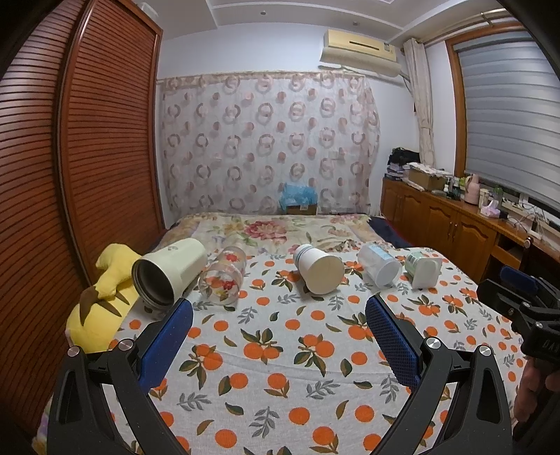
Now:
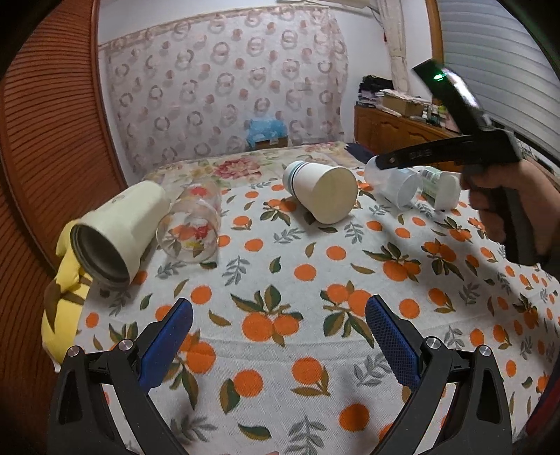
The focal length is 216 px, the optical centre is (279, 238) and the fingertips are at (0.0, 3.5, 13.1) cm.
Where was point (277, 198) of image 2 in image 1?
[287, 270]
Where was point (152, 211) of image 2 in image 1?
[195, 263]
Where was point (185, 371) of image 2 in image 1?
[200, 367]
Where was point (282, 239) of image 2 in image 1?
[283, 300]
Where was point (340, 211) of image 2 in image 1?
[328, 287]
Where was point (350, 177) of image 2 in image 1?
[338, 263]
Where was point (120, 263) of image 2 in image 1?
[169, 294]
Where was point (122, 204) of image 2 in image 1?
[176, 254]
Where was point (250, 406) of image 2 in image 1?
[236, 394]
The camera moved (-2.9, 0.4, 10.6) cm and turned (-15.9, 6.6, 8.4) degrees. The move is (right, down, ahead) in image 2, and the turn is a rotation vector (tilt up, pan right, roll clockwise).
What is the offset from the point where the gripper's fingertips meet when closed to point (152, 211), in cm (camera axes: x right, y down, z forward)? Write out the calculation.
Match in image 1: (195, 263)
Lens distortion: too large to triangulate
Estimated depth ≈ 22.4 cm
Right of the camera ≈ -15.2 cm
Down from the camera ≈ -3.2 cm
From the fingertips = (right, down, depth) − fingertips = (-15.2, -3.2, 22.4) − (0.0, 3.5, 13.1) = (-15.2, -6.7, 9.3) cm
Would closing now pinch that exact spot? no
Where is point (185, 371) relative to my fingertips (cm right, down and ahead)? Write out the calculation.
Match in image 1: (200, 367)
Lens distortion: too large to triangulate
Estimated depth ≈ 13.0 cm
Right of the camera ≈ -7.2 cm
Down from the camera ≈ 10.1 cm
From the fingertips = (right, down, depth) − fingertips = (-7.2, 10.1, 13.0) − (0.0, 3.5, 13.1) = (-7.2, 6.6, -0.1) cm
Would closing now pinch that exact spot? no
